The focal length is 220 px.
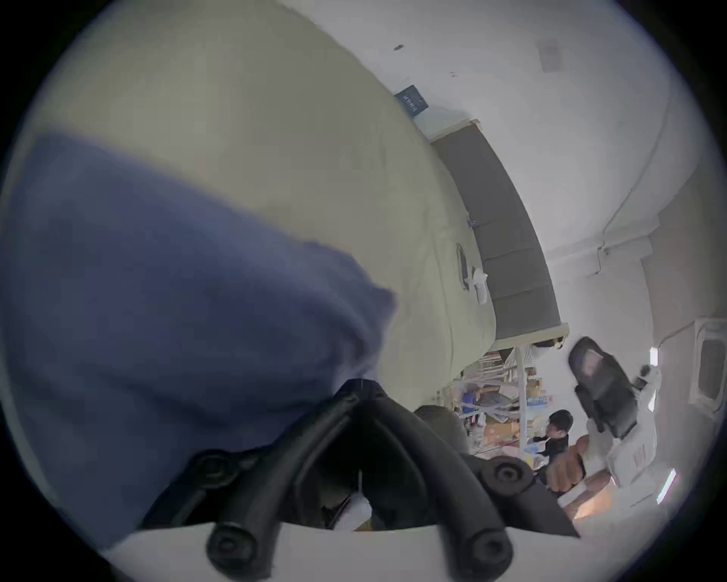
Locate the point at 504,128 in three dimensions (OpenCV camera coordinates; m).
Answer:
(0.911, -1.057, 0.920)

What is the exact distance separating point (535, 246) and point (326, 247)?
2.912ft

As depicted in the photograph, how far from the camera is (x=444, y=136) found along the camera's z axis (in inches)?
37.81

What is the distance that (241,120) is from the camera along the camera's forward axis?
0.112 metres

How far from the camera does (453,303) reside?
1.422ft

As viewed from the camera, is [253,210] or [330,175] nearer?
[253,210]

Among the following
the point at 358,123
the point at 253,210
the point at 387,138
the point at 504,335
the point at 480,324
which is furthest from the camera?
the point at 504,335

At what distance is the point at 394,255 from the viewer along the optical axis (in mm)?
264

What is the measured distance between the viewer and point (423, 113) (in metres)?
0.886

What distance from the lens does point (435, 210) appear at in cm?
49.1

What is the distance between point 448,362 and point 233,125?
431 mm

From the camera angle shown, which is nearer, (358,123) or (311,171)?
(311,171)

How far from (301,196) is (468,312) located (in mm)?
522

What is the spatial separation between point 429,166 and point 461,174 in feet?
1.328

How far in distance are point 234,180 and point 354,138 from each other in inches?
7.84

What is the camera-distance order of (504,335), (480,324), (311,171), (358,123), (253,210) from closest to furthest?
(253,210)
(311,171)
(358,123)
(480,324)
(504,335)

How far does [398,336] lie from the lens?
23.8 cm

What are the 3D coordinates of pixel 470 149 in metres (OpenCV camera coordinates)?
(0.552, -0.737, 0.862)

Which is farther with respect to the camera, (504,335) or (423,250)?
(504,335)

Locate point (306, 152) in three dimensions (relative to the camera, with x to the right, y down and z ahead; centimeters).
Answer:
(-5.4, -13.1, 17.0)

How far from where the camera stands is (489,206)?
0.792 meters

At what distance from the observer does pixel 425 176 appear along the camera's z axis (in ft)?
1.676

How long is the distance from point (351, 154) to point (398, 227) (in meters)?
0.117
